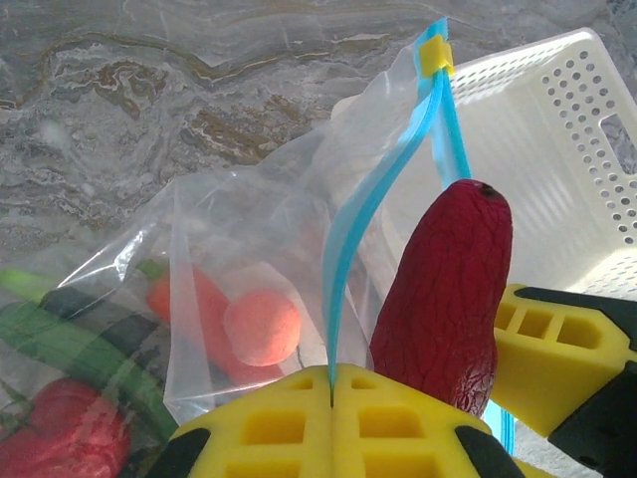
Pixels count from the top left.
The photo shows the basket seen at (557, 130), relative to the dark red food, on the right.
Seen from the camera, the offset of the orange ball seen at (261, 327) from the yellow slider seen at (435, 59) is 7.3 centimetres to the left, 11.0 centimetres down and 11.7 centimetres forward.
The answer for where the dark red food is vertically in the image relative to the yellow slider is down.
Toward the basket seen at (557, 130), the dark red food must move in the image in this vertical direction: up.
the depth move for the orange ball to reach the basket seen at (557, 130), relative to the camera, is farther
